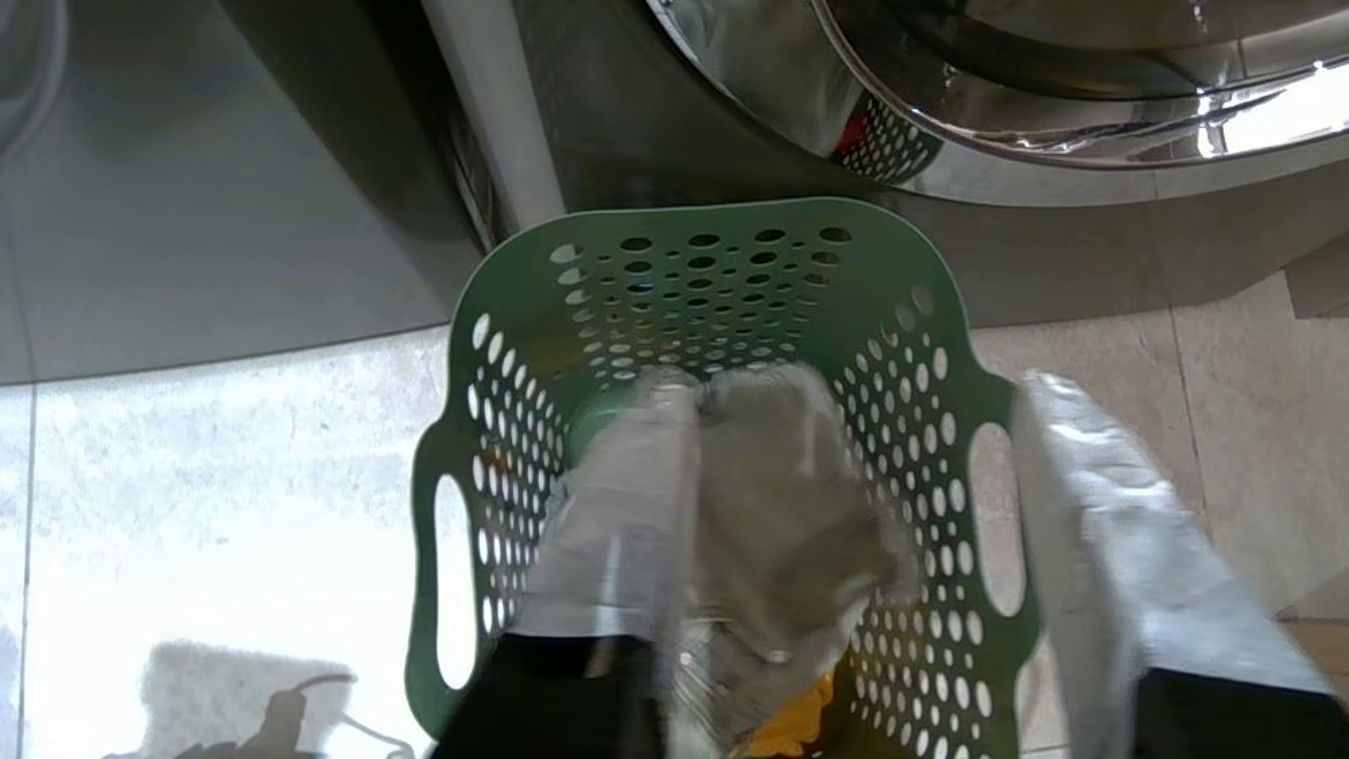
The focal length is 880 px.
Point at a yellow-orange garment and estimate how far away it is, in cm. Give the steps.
Location: (787, 734)
Endpoints: (764, 757), (832, 693)
Apparent size = √((832 − 764)² + (757 − 693)²) = 93 px
Physical size ≈ 7.6 cm
Distance = focal length × physical size ÷ apparent size = 880 × 7.6 ÷ 93 = 71.9 cm
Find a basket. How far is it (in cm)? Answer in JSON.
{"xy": [709, 289], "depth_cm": 59.5}
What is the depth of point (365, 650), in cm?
71.2
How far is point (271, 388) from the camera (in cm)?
74.4
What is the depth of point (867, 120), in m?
0.43
